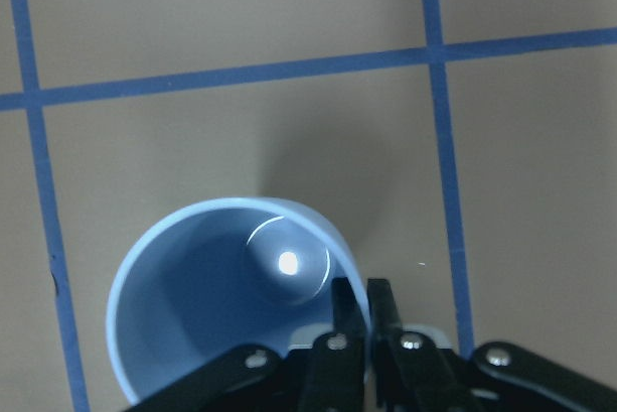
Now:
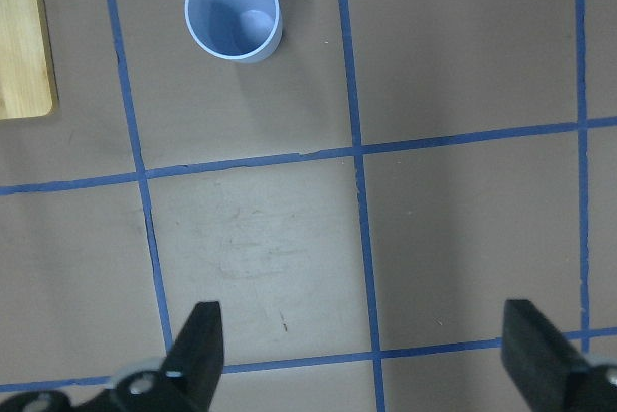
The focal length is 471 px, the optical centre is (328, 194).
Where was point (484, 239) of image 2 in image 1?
out of view
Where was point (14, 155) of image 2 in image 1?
out of view
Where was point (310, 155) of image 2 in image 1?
out of view
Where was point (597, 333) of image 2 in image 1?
out of view
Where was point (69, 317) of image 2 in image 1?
out of view
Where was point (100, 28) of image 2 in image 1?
[25, 237]
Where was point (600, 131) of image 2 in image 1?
out of view
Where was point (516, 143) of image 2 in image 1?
out of view
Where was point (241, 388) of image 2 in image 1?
out of view
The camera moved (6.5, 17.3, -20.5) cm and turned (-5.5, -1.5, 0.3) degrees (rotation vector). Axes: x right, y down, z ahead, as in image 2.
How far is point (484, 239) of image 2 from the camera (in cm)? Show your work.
Match in image 1: out of view, so can't triangulate
Estimated depth ≈ 52.0 cm
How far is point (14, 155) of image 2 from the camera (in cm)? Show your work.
Match in image 1: out of view, so can't triangulate
Estimated depth ≈ 51.4 cm
